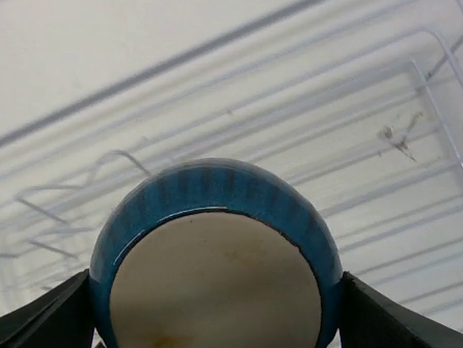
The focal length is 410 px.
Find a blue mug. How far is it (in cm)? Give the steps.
Location: (216, 270)
Endpoints: (91, 281), (341, 290)
Apparent size = sqrt((341 - 91)^2 + (290 - 281)^2) = 250 px
Actual size ≈ 7.4 cm
Depth = focal length * actual size / apparent size = 410 * 7.4 / 250 = 12.1 cm
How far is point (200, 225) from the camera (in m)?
0.108
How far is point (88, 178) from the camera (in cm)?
34.9
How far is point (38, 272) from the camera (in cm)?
35.1
